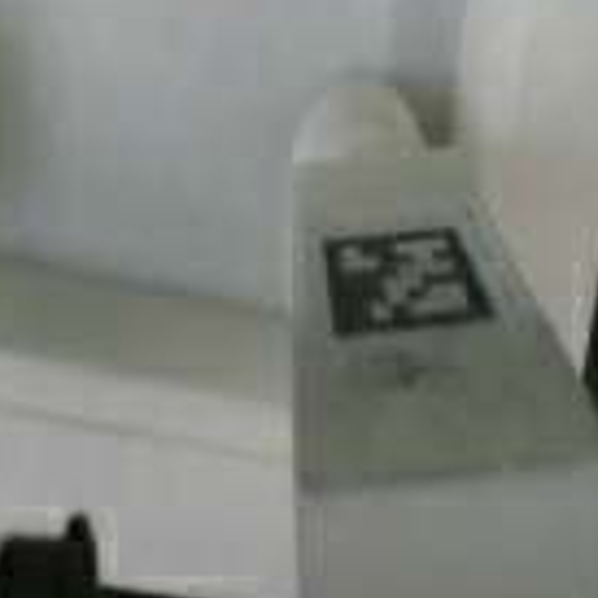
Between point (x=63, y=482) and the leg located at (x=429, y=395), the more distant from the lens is point (x=63, y=482).
